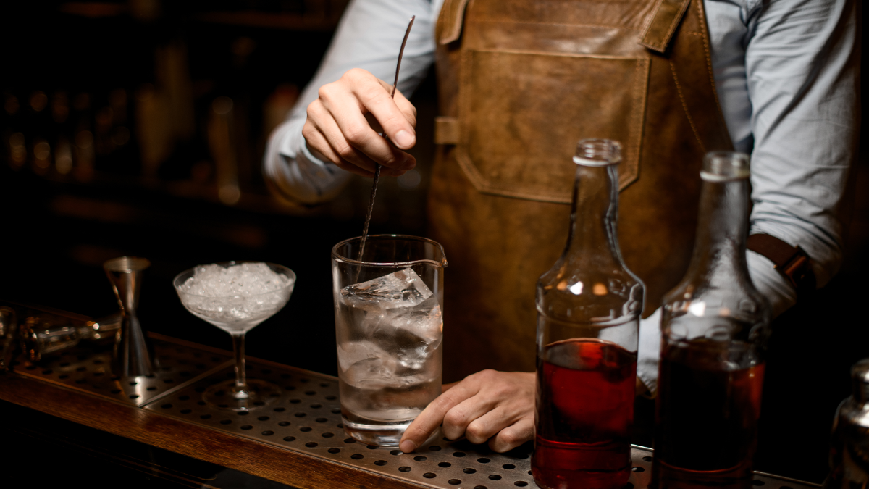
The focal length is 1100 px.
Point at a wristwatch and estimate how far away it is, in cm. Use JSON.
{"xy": [786, 261], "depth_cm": 103.8}
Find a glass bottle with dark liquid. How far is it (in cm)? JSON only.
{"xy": [712, 345], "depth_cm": 77.1}
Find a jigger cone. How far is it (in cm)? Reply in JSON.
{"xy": [130, 329], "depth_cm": 104.0}
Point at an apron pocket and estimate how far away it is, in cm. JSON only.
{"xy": [544, 117], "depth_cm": 124.0}
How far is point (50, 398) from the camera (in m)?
0.997
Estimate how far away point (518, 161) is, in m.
1.266
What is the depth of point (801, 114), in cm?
109.3
